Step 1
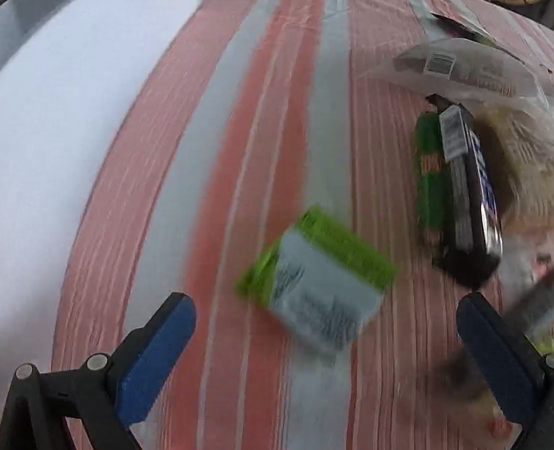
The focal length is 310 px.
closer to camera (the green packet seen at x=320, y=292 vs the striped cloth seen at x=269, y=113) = The green packet
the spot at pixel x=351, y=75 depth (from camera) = 22.9 centimetres
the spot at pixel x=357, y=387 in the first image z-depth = 12.7 centimetres
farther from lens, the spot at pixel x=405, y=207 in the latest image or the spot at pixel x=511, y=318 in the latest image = The spot at pixel x=405, y=207 in the latest image
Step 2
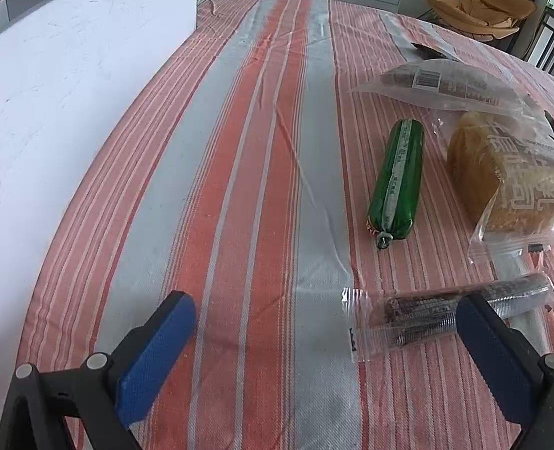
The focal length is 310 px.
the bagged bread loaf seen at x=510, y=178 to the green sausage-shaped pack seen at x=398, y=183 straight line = 6.2 centimetres
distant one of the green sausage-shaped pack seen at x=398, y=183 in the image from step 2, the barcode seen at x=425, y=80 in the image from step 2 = The barcode
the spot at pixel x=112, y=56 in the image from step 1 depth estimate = 16.7 centimetres
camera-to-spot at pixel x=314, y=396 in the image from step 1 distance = 12.6 centimetres
